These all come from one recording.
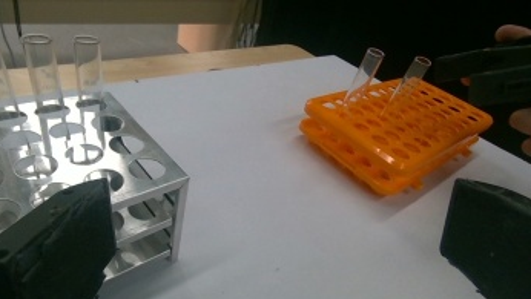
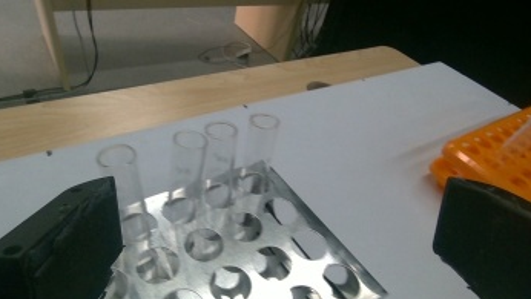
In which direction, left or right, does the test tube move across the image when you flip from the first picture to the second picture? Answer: right
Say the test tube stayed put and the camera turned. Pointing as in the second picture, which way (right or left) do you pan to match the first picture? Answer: right
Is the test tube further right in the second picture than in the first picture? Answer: yes
